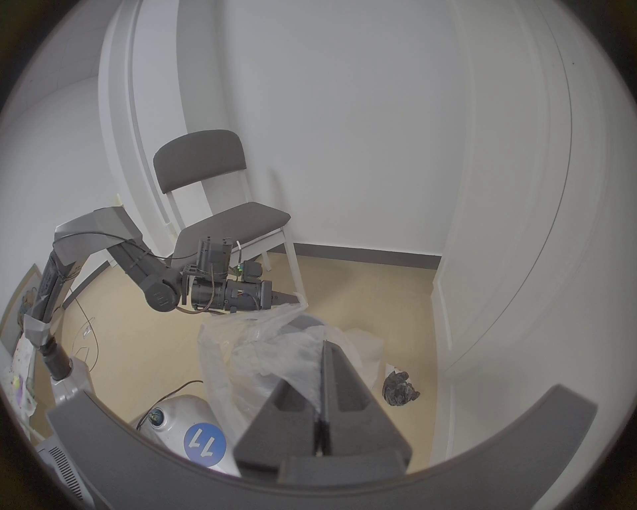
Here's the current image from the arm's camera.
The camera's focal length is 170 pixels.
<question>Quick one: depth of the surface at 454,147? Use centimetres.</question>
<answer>~50.4 cm</answer>
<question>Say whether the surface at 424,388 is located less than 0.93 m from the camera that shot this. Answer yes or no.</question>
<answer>Yes</answer>
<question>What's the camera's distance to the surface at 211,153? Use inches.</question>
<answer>~22.6 in</answer>
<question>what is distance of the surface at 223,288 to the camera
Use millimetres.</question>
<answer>~257 mm</answer>
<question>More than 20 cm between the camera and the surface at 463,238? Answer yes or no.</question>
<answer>Yes</answer>
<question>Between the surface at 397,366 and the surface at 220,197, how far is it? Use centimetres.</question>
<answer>~109.0 cm</answer>
